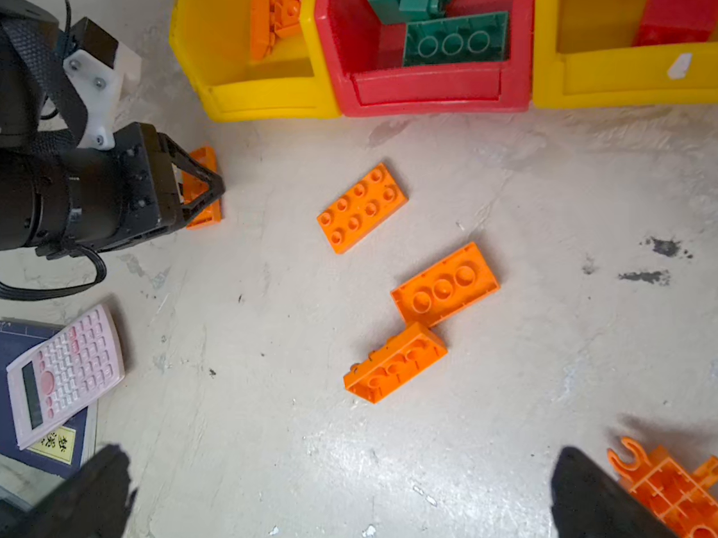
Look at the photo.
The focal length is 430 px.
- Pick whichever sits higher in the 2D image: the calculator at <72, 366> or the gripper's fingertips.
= the calculator at <72, 366>
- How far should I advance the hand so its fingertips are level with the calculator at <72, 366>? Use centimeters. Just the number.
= 25.9
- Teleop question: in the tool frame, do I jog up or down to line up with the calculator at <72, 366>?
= down
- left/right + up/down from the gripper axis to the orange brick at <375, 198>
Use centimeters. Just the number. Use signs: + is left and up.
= (-2.8, -2.9)
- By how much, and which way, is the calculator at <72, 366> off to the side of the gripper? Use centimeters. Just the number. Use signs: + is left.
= 25.3
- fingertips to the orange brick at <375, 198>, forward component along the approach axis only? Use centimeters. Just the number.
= 22.3
